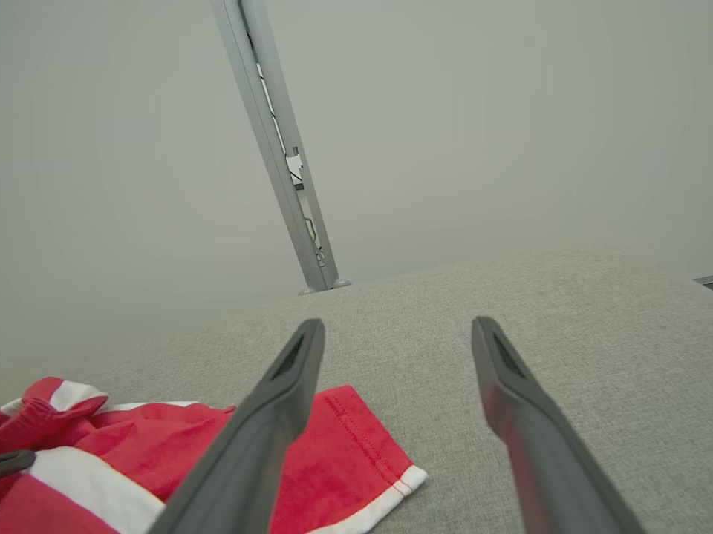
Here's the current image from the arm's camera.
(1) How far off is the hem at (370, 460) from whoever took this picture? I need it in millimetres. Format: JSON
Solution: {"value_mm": 204}
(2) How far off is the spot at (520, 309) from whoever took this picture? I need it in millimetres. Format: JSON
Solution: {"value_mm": 317}
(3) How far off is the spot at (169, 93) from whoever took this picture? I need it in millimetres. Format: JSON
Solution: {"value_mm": 597}
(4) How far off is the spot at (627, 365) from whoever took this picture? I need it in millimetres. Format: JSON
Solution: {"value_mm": 230}
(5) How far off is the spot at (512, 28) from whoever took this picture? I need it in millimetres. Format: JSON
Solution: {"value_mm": 558}
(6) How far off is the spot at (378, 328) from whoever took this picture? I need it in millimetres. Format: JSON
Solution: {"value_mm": 336}
